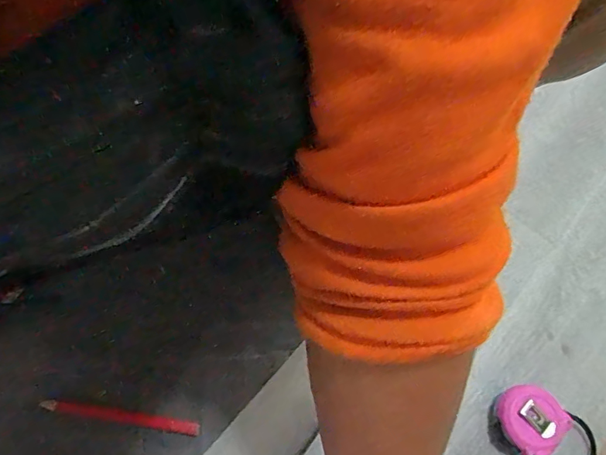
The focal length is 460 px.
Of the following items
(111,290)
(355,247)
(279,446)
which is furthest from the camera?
(111,290)

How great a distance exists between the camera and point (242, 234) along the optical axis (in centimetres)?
51.9

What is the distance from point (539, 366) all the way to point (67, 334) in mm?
516

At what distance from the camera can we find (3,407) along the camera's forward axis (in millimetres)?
448

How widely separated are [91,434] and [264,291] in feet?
0.738

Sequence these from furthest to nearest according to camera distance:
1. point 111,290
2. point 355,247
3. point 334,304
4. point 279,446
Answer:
point 111,290, point 279,446, point 334,304, point 355,247

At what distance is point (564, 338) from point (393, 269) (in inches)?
16.98

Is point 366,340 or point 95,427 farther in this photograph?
point 95,427

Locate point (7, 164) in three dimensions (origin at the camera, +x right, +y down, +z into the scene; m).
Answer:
(-0.135, -0.028, 0.215)

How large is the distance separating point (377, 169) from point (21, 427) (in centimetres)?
46.8

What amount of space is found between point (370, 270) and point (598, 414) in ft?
1.424

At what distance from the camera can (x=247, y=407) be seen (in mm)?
467

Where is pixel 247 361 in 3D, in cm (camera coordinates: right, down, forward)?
(-5.9, 14.6, 48.6)

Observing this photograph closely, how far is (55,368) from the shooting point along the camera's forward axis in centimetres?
47.6

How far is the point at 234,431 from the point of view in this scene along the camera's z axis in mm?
457

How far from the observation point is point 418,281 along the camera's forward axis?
179 millimetres

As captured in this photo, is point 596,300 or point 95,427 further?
point 596,300

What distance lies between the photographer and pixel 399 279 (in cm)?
18.0

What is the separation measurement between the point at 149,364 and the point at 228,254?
144mm

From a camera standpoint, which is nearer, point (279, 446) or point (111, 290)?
point (279, 446)

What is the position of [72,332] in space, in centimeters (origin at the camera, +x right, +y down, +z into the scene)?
(-24.8, 11.4, 49.2)

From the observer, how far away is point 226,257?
0.518 metres

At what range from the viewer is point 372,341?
0.636 feet
